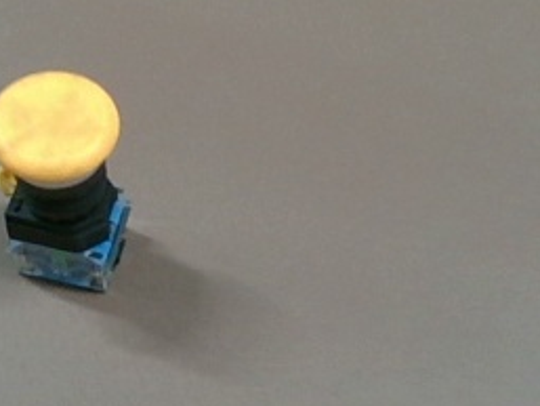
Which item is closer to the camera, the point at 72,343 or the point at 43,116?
the point at 43,116

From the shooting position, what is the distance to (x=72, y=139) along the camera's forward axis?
22.2 cm

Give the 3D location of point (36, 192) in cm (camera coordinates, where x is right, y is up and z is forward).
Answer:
(-6.9, 0.3, 23.6)

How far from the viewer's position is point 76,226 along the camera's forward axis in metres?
0.251

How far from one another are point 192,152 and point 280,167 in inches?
1.38

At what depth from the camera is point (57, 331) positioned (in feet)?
0.884

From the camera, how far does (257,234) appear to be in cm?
30.1

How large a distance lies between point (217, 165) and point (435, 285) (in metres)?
0.093

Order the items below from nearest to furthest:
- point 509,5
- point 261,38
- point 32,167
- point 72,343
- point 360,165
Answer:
1. point 32,167
2. point 72,343
3. point 360,165
4. point 261,38
5. point 509,5

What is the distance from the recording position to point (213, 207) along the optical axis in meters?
0.305

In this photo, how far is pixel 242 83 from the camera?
1.123ft

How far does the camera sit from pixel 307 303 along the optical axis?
11.32 inches

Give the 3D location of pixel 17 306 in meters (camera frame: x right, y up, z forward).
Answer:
(-0.086, -0.035, 0.272)

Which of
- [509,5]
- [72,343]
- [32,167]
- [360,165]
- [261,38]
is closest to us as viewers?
[32,167]

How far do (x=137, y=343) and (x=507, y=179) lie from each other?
0.525 feet

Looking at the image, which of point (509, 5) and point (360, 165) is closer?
point (360, 165)

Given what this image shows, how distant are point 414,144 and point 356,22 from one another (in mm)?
71

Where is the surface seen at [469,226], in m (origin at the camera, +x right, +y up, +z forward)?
(0.074, -0.009, 0.315)

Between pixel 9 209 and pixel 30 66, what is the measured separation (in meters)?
0.104

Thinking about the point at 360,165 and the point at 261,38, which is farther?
the point at 261,38

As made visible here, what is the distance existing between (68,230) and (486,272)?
15.2 cm

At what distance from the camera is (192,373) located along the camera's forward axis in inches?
10.51

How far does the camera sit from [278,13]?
36.8 cm
